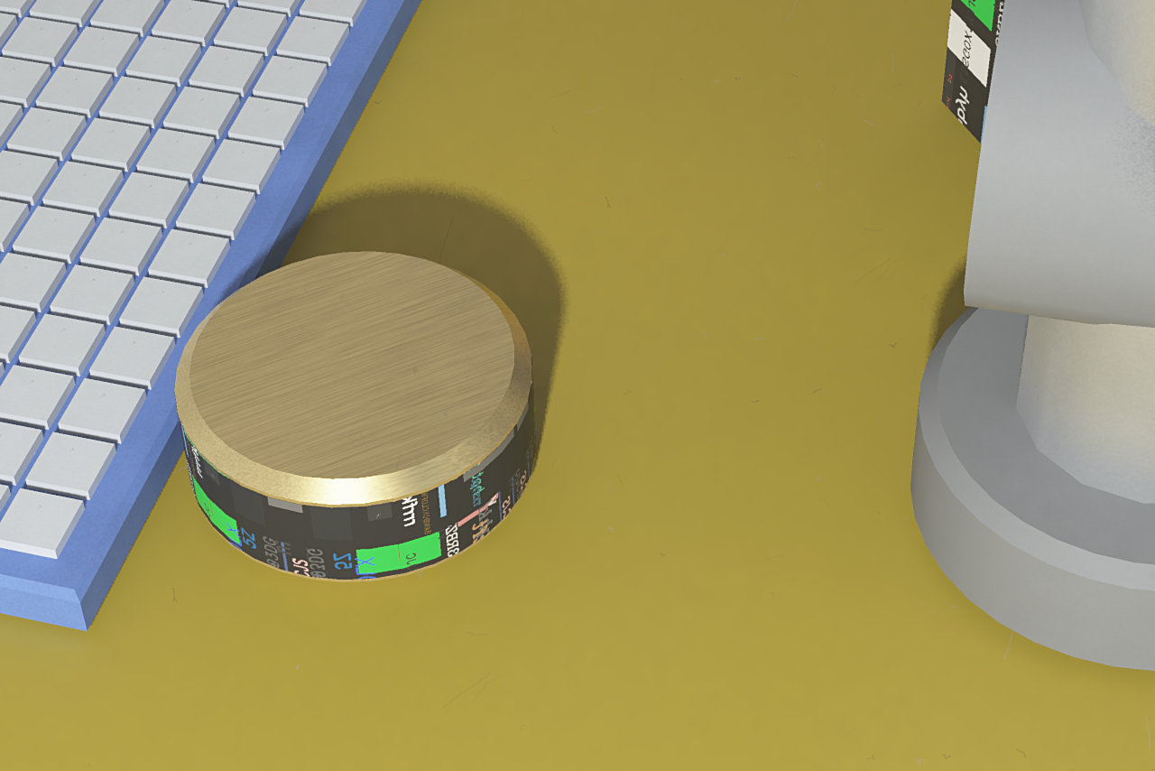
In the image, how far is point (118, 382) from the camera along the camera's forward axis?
620 millimetres

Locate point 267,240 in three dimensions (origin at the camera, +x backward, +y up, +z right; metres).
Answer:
(-0.658, 0.038, -0.081)

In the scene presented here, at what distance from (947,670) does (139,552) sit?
7.59 inches

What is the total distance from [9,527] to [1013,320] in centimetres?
24.2

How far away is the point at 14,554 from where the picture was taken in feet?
1.907

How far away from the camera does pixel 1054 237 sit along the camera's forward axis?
1.636ft

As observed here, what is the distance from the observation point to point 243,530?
1.922ft

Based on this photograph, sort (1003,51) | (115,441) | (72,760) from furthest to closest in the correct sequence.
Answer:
1. (115,441)
2. (72,760)
3. (1003,51)

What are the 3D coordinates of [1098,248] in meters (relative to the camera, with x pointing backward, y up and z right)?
(-0.498, 0.027, 0.103)

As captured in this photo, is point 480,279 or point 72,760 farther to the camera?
point 480,279

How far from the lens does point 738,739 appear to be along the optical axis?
55.7 cm

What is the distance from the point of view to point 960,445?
0.570 meters

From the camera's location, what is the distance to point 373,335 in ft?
1.969

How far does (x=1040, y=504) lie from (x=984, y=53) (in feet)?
0.555

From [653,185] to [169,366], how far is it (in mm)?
148

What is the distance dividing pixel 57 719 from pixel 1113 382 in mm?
245

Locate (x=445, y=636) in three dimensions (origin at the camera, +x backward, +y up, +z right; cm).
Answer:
(-57.9, -5.8, -3.1)

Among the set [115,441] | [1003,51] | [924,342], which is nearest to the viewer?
[1003,51]

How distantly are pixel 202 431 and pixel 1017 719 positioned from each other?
19.7 centimetres

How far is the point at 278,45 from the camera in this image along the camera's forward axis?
0.716 metres

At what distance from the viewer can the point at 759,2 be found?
74.9 centimetres
